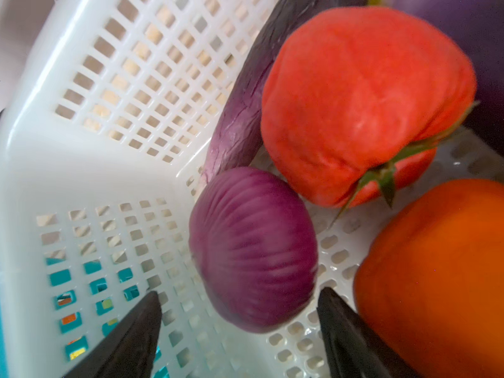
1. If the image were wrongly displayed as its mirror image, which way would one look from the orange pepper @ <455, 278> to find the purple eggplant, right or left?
right
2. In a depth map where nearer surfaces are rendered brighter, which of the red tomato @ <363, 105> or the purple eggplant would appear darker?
the purple eggplant
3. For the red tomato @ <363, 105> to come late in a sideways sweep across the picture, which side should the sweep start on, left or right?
left
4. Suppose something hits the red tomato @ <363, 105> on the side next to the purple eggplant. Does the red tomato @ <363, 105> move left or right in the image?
right
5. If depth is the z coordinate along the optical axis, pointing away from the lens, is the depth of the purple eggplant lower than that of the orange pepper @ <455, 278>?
no
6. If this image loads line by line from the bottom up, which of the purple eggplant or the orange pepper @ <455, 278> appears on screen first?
the orange pepper
